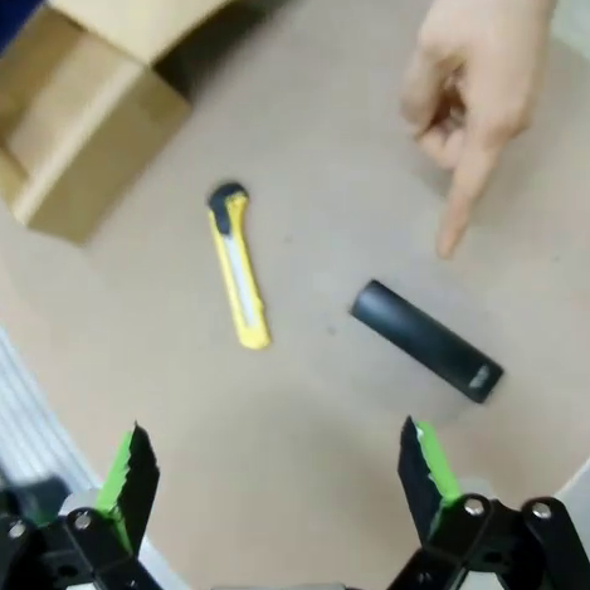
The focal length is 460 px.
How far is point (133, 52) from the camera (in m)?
0.35
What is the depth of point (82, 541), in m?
0.09
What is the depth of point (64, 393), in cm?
43.5
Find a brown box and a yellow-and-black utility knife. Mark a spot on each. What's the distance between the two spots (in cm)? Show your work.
Brown box: pixel (30, 121), depth ≈ 50.7 cm
Yellow-and-black utility knife: pixel (228, 201), depth ≈ 38.2 cm
Difference in the image plane ≈ 31.2 cm
Depth difference = 50.7 − 38.2 = 12.5 cm
Distance = √(difference in the image plane² + depth difference²) = √(31.2² + 12.5²) = 33.6 cm
